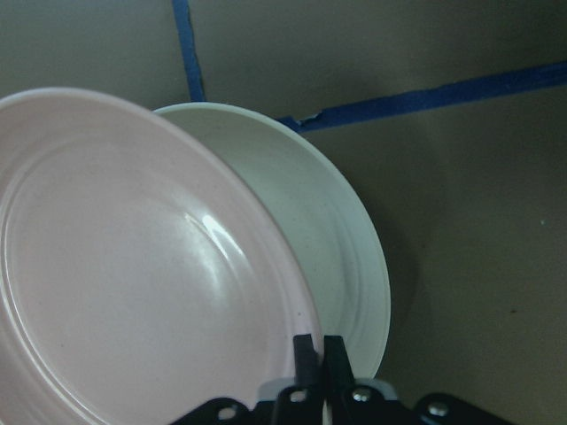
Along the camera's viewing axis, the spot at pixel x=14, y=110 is 0.158 m out.
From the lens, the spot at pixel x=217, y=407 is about 0.106 m away.
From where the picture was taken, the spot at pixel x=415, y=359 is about 0.225 m away.
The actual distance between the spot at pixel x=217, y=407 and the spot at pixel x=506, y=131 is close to 0.168 m.
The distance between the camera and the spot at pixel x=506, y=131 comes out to 0.187 m.
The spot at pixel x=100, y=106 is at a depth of 0.149 m.
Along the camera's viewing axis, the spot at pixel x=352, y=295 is 0.219 m out.
